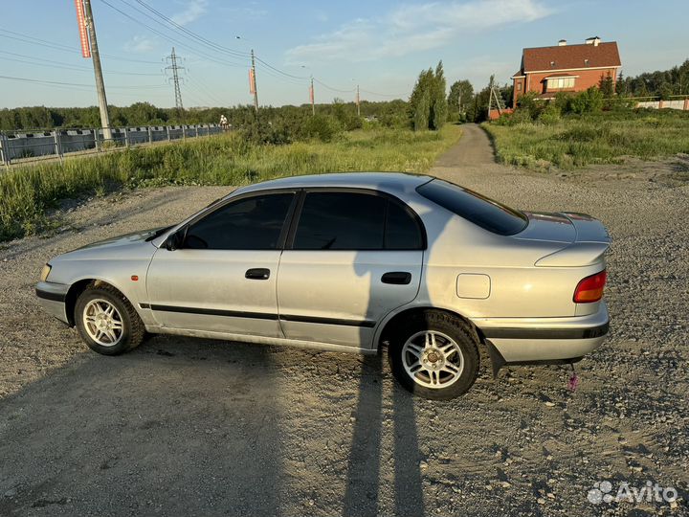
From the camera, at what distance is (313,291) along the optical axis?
3.60m

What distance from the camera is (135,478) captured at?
9.34 ft

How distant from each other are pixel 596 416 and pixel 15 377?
175 inches

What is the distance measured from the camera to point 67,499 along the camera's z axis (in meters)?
2.69

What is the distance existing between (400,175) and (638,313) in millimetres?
2873

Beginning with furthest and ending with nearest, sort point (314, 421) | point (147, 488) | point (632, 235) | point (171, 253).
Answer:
point (632, 235), point (171, 253), point (314, 421), point (147, 488)

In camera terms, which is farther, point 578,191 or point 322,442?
point 578,191

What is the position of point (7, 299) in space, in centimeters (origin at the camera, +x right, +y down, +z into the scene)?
(-409, 49, 599)

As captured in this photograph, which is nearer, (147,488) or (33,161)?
(147,488)

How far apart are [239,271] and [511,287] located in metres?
1.99

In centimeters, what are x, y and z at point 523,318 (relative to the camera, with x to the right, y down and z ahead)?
(118, 39, 325)

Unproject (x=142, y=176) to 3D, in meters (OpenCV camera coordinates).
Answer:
(-6.59, -2.66, 16.08)

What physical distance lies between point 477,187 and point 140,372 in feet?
41.6

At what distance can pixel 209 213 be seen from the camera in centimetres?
406

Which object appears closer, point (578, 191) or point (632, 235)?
point (632, 235)

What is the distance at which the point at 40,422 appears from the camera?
341cm

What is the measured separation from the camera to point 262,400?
3641 millimetres

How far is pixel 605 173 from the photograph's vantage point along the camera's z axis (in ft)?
56.7

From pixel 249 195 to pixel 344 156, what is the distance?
18.0 m

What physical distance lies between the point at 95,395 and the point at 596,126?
125ft

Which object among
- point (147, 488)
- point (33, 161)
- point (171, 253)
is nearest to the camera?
point (147, 488)

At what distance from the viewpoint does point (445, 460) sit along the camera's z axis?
9.72 feet

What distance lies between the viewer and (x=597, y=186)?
14594 millimetres
